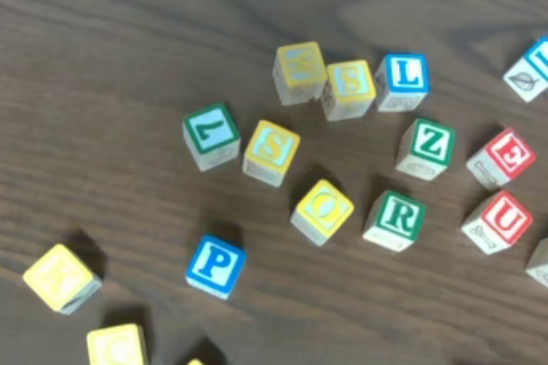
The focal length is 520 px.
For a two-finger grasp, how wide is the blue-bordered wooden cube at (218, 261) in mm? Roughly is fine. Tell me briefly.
Looks like 30 millimeters.
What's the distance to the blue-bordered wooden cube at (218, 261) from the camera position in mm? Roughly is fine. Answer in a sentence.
I'd say 328 millimeters.
